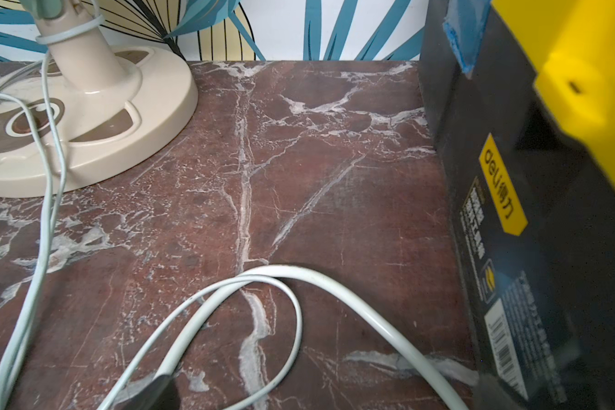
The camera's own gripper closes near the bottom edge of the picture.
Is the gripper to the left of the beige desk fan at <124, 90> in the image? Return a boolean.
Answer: false
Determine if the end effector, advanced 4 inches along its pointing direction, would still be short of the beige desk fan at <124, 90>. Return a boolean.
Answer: true
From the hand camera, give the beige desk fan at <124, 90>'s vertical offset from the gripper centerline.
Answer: I'd say 2.2 inches up.
